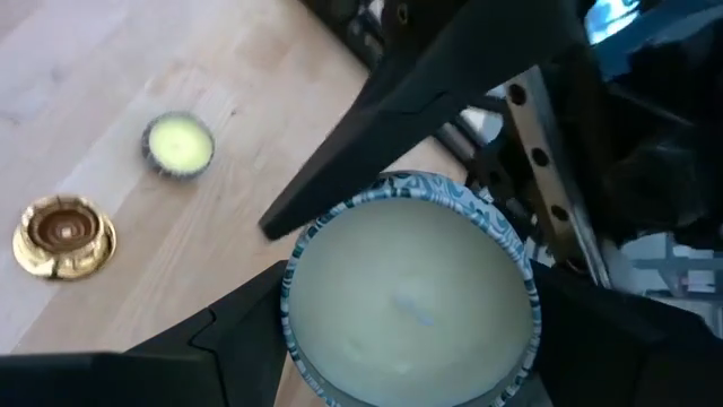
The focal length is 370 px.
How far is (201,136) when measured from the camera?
0.36m

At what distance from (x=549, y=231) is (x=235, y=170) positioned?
13.81 inches

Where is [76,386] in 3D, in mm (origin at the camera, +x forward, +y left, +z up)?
(36, 29, -18)

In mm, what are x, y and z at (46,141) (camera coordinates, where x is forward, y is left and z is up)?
(305, 268, 55)

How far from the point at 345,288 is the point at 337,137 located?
0.04m

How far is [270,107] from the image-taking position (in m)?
0.44

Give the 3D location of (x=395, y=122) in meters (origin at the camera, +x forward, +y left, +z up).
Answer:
(0.084, -0.007, 0.019)

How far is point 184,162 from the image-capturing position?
0.34 meters

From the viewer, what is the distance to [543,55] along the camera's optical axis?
0.08 m

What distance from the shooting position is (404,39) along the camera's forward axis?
0.342 ft

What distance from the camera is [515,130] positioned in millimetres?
117

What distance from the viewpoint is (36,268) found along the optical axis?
29.1 centimetres

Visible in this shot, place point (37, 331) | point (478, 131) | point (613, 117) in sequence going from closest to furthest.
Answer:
point (613, 117)
point (37, 331)
point (478, 131)

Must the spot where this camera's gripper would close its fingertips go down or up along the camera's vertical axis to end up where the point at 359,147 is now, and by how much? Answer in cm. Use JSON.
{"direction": "up", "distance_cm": 3.3}

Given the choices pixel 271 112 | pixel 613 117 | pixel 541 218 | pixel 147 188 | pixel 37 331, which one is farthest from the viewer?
pixel 271 112

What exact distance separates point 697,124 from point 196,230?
1.253 feet

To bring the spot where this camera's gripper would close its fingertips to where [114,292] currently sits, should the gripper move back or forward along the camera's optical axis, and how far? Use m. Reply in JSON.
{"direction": "forward", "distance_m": 0.213}

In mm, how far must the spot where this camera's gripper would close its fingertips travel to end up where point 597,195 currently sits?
66

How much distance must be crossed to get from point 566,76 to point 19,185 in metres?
0.39

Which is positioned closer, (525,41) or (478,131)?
(525,41)

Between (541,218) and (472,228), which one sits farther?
(541,218)

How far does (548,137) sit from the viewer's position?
0.353 ft

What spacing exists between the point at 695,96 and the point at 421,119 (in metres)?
0.07

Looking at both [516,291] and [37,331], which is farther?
[37,331]

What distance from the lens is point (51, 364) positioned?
1.40 inches

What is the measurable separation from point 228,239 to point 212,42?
21.9 cm

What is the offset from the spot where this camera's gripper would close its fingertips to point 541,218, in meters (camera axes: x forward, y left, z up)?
(0.015, -0.051, 0.015)
